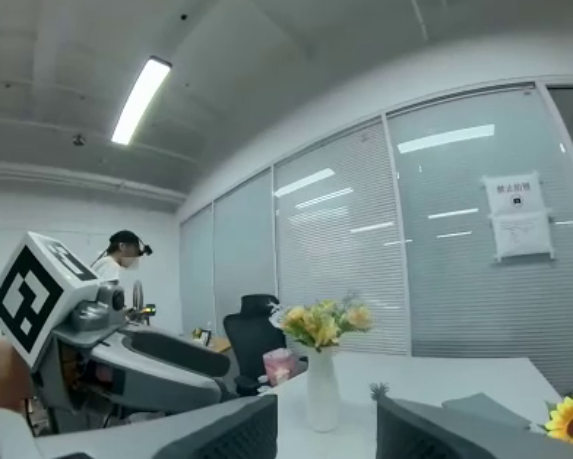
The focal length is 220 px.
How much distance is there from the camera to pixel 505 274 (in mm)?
816

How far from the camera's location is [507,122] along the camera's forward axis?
0.949m

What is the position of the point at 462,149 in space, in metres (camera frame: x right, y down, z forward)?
(1.036, -0.554, 1.112)

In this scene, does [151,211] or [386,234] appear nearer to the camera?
[386,234]

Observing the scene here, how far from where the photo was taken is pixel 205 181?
295.8cm

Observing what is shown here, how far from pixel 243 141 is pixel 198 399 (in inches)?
107.44

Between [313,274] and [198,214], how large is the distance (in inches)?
79.00

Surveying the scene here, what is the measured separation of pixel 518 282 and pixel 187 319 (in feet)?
11.272

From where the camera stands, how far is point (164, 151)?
295.5 cm

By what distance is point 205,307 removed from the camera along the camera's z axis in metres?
2.526

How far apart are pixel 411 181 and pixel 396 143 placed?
311 mm

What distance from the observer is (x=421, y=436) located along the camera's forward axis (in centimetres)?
4.5

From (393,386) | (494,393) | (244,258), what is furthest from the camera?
(244,258)

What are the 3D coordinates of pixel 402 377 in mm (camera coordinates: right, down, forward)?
(445, 567, 649)

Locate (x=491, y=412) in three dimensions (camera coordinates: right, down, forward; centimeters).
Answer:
(50.8, 43.5, 27.5)

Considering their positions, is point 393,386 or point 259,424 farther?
point 393,386

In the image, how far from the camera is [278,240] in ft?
6.282

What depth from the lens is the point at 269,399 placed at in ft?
0.294

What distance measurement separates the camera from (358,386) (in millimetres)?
642

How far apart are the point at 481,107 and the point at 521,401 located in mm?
1636

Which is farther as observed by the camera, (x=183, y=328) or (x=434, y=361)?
(x=183, y=328)

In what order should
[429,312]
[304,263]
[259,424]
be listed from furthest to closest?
[304,263] > [429,312] > [259,424]

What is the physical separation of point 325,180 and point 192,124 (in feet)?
7.539
